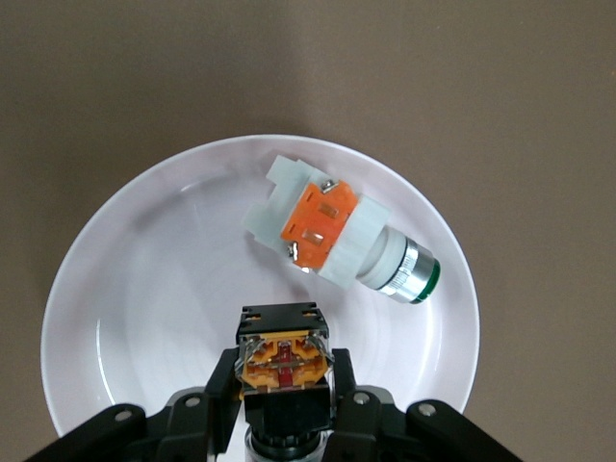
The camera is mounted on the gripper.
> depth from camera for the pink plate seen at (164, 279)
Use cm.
About 15.9 centimetres.
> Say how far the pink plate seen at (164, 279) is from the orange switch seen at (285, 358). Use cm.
Roughly 6.4 centimetres.
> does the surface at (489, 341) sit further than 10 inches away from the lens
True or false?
False.
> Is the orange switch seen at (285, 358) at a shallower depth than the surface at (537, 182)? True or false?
True.
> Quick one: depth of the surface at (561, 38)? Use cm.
Somewhere near 17.6 centimetres.
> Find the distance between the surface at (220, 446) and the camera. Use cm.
It's 12.3 centimetres away.
